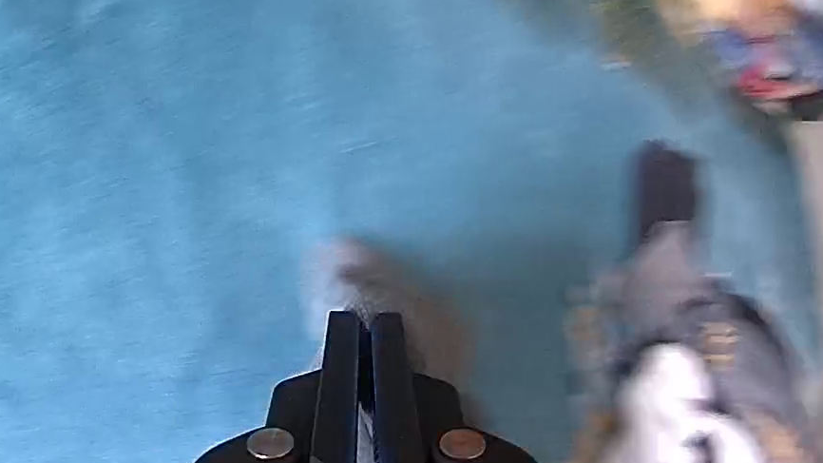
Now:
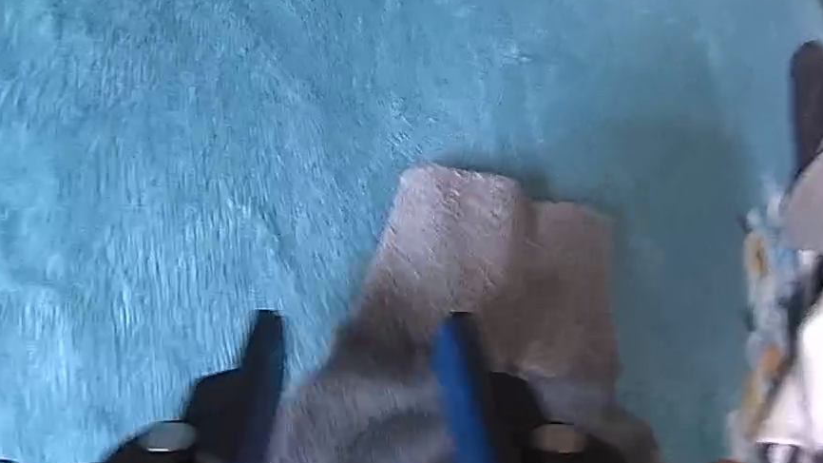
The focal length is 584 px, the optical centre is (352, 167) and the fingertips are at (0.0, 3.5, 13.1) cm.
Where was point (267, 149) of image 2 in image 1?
[148, 200]
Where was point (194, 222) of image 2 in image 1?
[89, 249]
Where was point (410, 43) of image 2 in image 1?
[266, 128]
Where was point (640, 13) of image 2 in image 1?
[483, 113]
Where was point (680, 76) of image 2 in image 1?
[515, 168]
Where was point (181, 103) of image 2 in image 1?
[87, 157]
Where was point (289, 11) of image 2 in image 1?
[174, 95]
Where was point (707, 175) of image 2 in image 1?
[541, 255]
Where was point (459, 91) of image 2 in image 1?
[304, 170]
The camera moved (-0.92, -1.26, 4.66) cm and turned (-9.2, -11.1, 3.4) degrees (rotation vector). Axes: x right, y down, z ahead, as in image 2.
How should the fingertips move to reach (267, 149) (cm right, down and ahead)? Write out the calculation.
Same point in image 1: (148, 200)
Lens distortion: small
With the camera's turn undone = (148, 200) rotated by (9.2, 11.1, -3.4) degrees = (268, 115)
Disparity in y = 115 - 149 = -34 px
Pixels from centre = 115 - 167 = -52 px
Depth = (focal length × move down - pixels from centre × move ahead) / disparity = (584 × (-1.26) - (-52) × 4.66) / (-34) = (-735.84 - (-242.32)) / (-34) = -493.52 / (-34) = 14.5 cm
Right of the camera = (x - centre x) × depth / focal length = (267 - 352) × 14.5 / 584 = -2.1 cm
Down from the camera = (y - centre y) × depth / focal length = (149 - 167) × 14.5 / 584 = -0.4 cm
Offset = (right, down, depth) - fingertips = (-2.1, -0.4, 14.5) - (0.0, 3.5, 13.1) = (-2.1, -3.9, 1.4) cm
Between the fingers? no
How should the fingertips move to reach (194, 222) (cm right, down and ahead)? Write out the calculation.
Same point in image 1: (89, 249)
Lens distortion: too large to triangulate
Estimated depth ≈ 14.1 cm
Right of the camera = (x - centre x) × depth / focal length = (194 - 352) × 14.1 / 584 = -3.8 cm
Down from the camera = (y - centre y) × depth / focal length = (222 - 167) × 14.1 / 584 = 1.3 cm
Offset = (right, down, depth) - fingertips = (-3.8, 1.3, 14.1) - (0.0, 3.5, 13.1) = (-3.8, -2.2, 1.0) cm
Between the fingers? no
